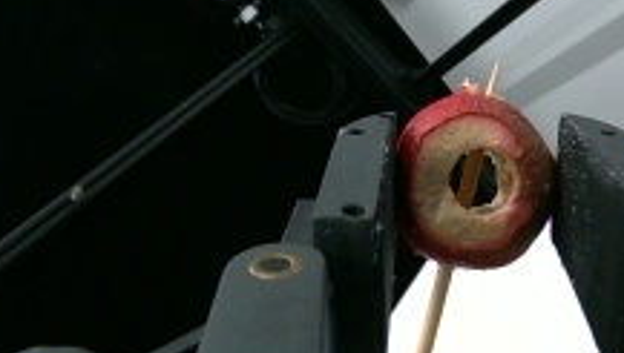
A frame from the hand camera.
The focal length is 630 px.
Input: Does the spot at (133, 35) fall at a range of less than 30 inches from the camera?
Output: No
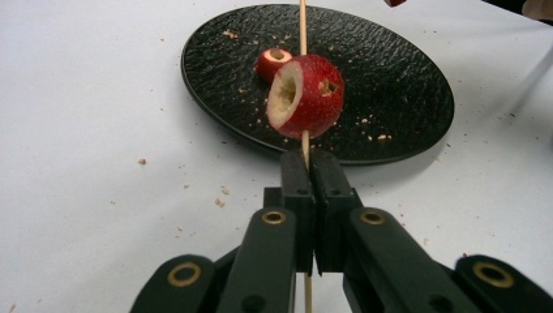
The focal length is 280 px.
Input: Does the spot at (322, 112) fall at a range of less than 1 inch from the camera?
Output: No
